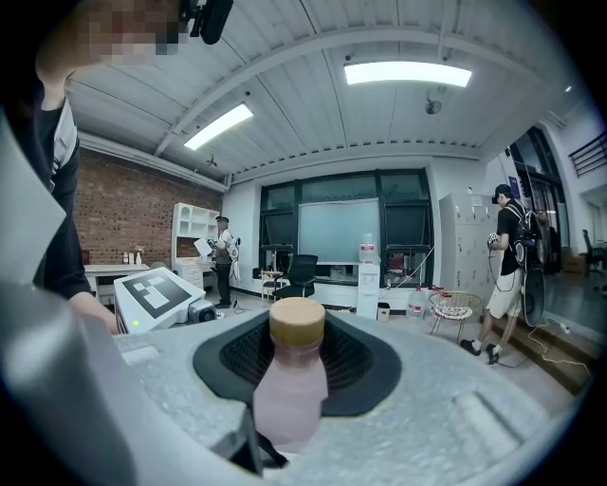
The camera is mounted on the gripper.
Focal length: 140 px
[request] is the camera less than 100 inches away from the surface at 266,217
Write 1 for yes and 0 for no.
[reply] 0
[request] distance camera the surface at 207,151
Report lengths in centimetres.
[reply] 217.2 centimetres
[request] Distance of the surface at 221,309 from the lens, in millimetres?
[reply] 2142 millimetres
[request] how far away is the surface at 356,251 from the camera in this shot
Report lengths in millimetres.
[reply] 2576 millimetres
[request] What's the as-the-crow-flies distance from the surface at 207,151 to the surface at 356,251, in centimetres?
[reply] 339.0 centimetres
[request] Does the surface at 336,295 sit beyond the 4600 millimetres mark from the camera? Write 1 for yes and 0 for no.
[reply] 0
